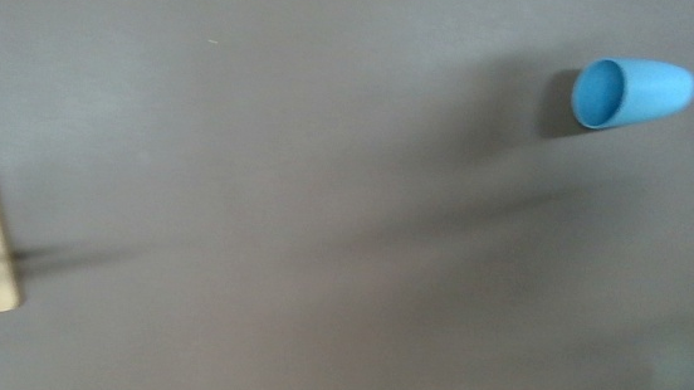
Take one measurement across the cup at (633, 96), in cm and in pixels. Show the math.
Physical size ≈ 6.9 cm
Edges: (633, 59), (633, 122)
Apparent size = 122 − 59 = 63 px
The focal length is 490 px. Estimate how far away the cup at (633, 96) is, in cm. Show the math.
Depth = focal length × physical size / apparent size = 490 × 6.9 / 63 = 53.7 cm
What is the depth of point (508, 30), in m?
0.570
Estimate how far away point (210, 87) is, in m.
0.549
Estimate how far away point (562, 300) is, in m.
0.679
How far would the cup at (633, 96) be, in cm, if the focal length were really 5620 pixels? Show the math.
Depth = focal length × physical size / apparent size = 5620 × 6.9 / 63 = 615.5 cm
